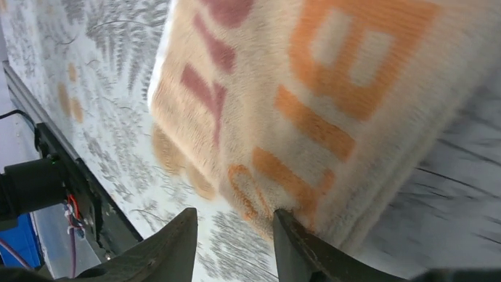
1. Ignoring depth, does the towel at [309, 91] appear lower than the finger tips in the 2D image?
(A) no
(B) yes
(A) no
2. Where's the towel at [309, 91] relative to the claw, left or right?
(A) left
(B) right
(B) right
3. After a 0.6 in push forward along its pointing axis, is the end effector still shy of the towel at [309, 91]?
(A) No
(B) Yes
(B) Yes
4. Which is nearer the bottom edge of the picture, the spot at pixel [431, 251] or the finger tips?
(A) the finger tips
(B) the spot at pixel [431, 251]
(B) the spot at pixel [431, 251]
